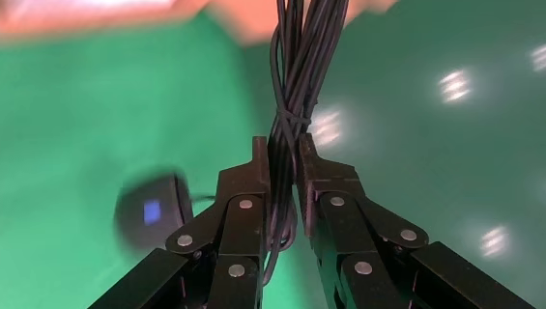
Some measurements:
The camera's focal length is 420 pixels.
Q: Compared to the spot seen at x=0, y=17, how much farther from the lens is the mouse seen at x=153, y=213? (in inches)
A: 2.4
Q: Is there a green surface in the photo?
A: Yes, there is a green surface in the photo.
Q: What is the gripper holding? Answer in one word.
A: Cable
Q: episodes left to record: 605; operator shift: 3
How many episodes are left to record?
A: There are 605 episodes left to record.
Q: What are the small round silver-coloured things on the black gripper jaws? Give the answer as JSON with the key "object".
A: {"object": "screws"}
